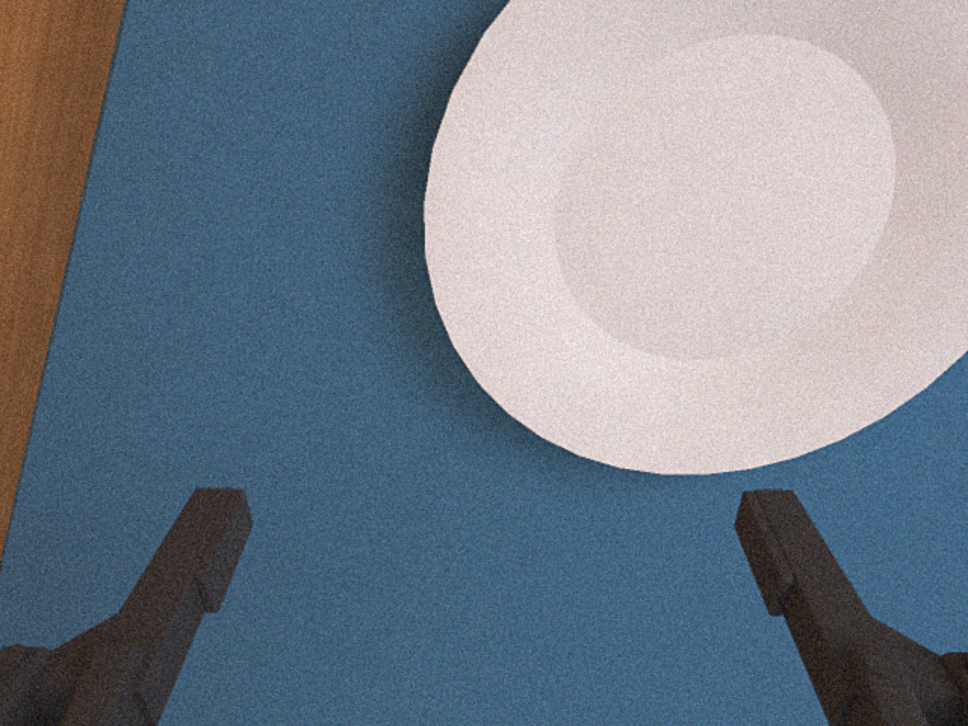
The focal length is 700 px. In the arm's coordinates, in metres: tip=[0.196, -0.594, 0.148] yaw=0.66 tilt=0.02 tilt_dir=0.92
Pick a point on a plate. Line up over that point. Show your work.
Plate: pixel (705, 221)
Going straight down, the gripper lands at: (485, 280)
Error right in the image ~ 0.073 m
Error up in the image ~ 0.016 m
Image right, in the arm's axes = (cos(yaw), sin(yaw)) = (cos(0.66), sin(0.66)) = (0.790, 0.613)
Image up, in the arm's axes = (-sin(yaw), cos(yaw)) = (-0.613, 0.790)
Move = error right * image right + error up * image up = 0.073 * (0.790, 0.613) + 0.016 * (-0.613, 0.790) = (0.048, 0.057) m
New position = tip + move = (0.196, -0.594) + (0.048, 0.057) = (0.244, -0.537) m
Length of the move = sqrt(0.048**2 + 0.057**2) = 0.075 m
Lined up before the move (within 0.02 m)? 0.075 >= 0.02, so no
